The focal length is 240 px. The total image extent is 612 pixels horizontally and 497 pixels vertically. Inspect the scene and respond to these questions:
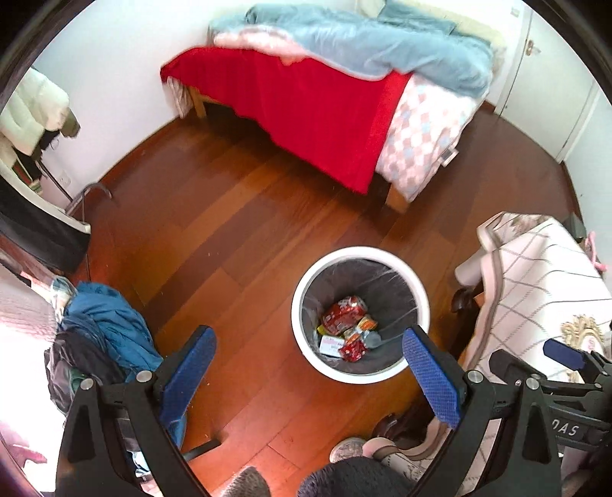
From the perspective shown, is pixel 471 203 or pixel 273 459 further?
pixel 471 203

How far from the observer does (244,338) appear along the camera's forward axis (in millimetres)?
632

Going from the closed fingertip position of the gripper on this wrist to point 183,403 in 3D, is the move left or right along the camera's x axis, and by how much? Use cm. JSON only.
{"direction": "left", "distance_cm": 4.9}

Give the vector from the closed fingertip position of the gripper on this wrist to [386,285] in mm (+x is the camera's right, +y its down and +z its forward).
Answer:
(169, 22, 351)

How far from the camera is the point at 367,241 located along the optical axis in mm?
766

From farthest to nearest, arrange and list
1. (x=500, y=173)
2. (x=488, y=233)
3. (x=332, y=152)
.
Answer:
(x=500, y=173) → (x=332, y=152) → (x=488, y=233)

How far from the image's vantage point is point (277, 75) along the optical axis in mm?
607

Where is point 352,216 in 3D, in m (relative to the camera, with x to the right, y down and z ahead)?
(0.160, -0.151, 0.814)

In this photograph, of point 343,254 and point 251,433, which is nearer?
point 343,254

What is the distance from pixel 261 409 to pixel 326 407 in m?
0.177

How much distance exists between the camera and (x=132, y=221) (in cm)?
85.5

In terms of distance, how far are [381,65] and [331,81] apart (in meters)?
0.164

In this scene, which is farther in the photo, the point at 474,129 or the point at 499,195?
the point at 474,129

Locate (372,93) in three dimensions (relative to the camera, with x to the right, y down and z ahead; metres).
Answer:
(0.169, -0.432, 0.485)

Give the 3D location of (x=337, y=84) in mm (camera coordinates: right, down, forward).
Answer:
(82, -490, 520)

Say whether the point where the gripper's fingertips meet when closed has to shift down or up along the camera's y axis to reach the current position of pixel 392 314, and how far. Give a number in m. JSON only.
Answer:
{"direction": "down", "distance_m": 0.093}

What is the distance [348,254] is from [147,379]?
407mm

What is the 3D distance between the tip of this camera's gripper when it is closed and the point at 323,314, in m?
0.463

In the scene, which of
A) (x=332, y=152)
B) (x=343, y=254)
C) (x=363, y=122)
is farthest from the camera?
(x=332, y=152)

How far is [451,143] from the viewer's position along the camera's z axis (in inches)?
17.71

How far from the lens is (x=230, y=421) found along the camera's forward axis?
51.7 centimetres

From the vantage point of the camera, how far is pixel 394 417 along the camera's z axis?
50.3cm

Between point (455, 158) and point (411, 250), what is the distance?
720 mm

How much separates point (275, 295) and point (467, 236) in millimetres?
755

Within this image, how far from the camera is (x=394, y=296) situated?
0.480 metres

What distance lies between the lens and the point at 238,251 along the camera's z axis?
2.500 ft

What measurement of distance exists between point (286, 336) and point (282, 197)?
508 mm
